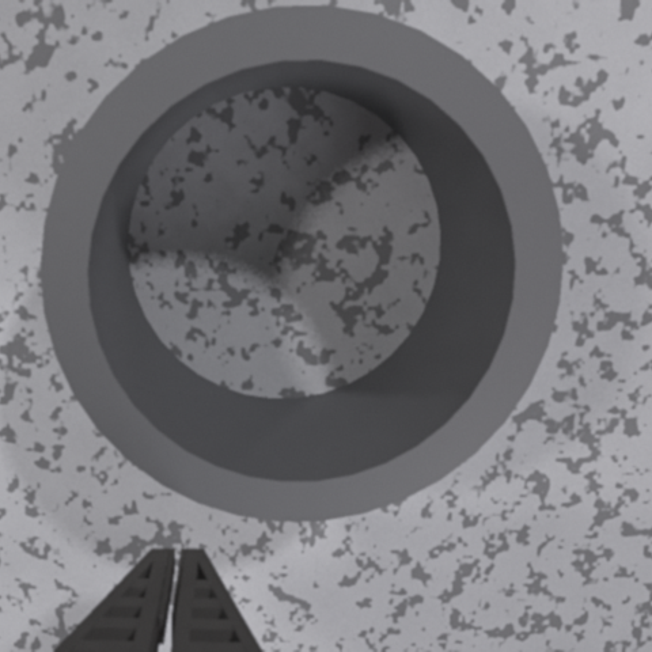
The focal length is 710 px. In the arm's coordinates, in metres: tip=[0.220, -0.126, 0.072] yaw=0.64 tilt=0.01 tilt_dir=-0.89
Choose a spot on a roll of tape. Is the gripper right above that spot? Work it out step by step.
Roll of tape: pixel (389, 405)
Spot straight below the gripper: (194, 446)
Gap right in the picture ≈ 0.045 m
Gap up in the picture ≈ 0.022 m
Picture right, in the arm's axes = (cos(yaw), sin(yaw)) = (cos(0.64), sin(0.64)) = (0.802, 0.597)
Picture up, in the arm's axes = (-sin(yaw), cos(yaw)) = (-0.597, 0.802)
Move = gap right · picture right + gap up · picture up = 0.045 · (0.802, 0.597) + 0.022 · (-0.597, 0.802) = (0.023, 0.045) m
Goal = tip + move = (0.220, -0.126) + (0.023, 0.045) = (0.243, -0.081) m
Length of the move = √(0.023² + 0.045²) = 0.051 m
Lined up (within 0.02 m)? 0.051 ≥ 0.02, so no
